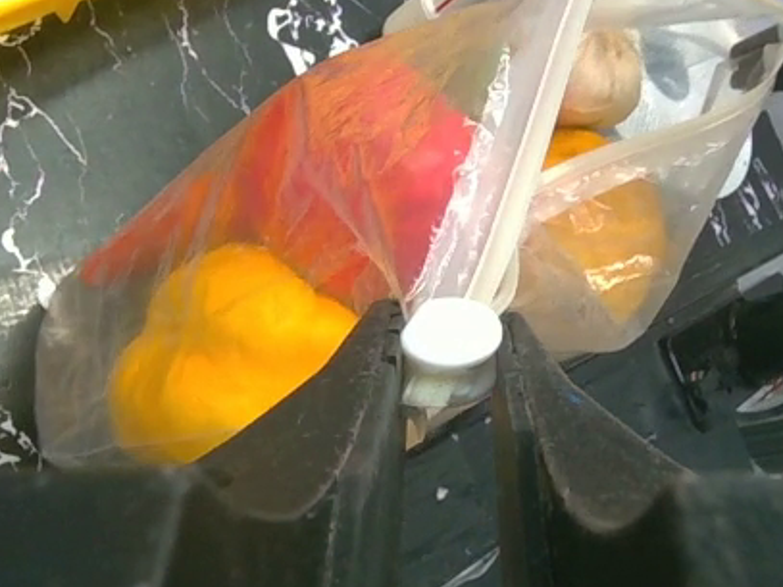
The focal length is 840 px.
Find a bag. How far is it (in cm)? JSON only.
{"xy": [406, 187], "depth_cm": 17.6}
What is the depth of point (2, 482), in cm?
3.4
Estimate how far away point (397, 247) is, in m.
0.18
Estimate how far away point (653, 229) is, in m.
0.24
